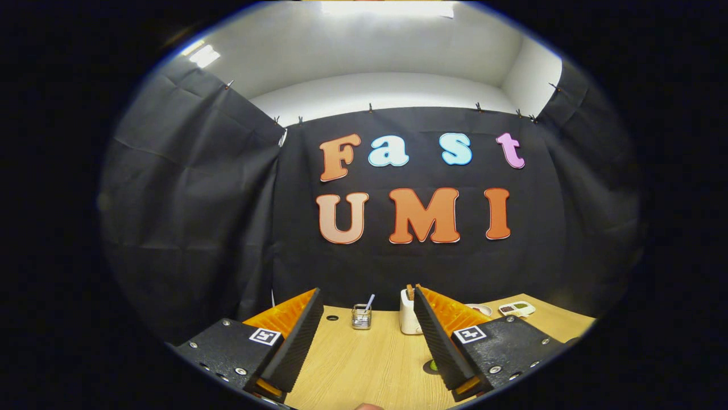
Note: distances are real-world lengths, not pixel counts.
<question>Say how far the spot at pixel x=440, y=271 is from the spot at pixel x=334, y=262.</question>
<answer>Approximately 542 mm.</answer>
<question>Say how far the spot at pixel x=296, y=102 is from the spot at pixel x=359, y=250.</question>
<answer>Approximately 1949 mm.</answer>
<question>Say how far the spot at pixel x=469, y=167 is from the spot at pixel x=270, y=122.</question>
<answer>Approximately 1388 mm.</answer>
